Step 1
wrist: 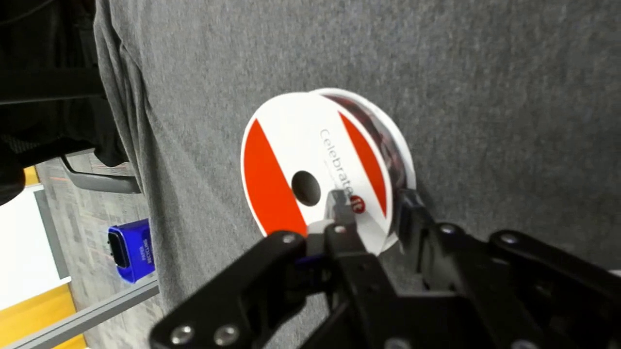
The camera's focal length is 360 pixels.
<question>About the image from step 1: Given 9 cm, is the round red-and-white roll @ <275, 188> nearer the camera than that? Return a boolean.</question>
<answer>false</answer>
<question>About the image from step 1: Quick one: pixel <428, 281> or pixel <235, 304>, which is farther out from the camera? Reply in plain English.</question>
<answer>Pixel <428, 281> lies farther out.</answer>
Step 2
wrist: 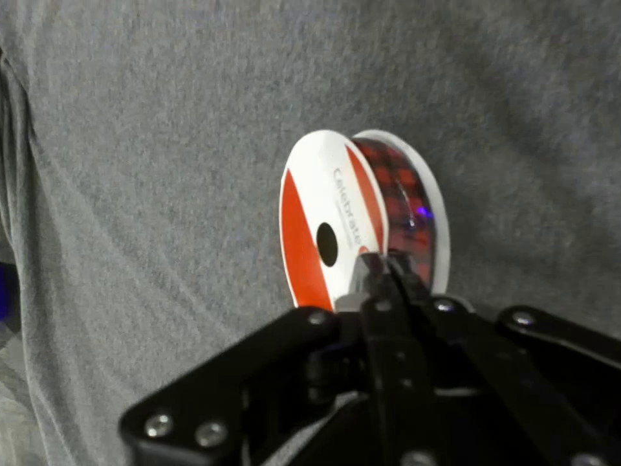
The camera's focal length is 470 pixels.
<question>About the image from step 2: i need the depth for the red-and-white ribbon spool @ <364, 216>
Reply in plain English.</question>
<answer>Its depth is about 17.3 cm.</answer>
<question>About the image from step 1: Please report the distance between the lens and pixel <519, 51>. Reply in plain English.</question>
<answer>Roughly 13.3 cm.</answer>
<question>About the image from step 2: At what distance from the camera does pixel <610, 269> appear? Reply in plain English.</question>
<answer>Looks like 20.7 cm.</answer>
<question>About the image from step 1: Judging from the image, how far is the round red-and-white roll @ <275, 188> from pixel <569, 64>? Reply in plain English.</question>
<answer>Best guess: 14.0 cm.</answer>
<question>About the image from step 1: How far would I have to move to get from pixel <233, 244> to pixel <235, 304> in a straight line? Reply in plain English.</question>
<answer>Best guess: 20.9 cm.</answer>
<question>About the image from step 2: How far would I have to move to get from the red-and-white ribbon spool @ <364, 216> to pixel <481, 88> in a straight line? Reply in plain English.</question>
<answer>Estimated: 9.0 cm.</answer>
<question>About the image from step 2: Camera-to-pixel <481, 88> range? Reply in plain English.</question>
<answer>That's 21.3 cm.</answer>
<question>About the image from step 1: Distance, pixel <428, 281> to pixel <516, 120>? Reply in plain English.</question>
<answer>Best guess: 7.2 cm.</answer>
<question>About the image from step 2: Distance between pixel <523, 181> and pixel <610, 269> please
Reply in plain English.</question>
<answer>It comes to 5.2 cm.</answer>
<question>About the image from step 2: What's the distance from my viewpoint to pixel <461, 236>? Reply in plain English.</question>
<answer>23.2 cm, roughly.</answer>
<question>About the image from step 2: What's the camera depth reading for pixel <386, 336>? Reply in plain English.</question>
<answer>Somewhere near 10.7 cm.</answer>
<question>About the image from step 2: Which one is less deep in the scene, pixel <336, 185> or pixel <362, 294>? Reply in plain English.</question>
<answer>The closer one is pixel <362, 294>.</answer>
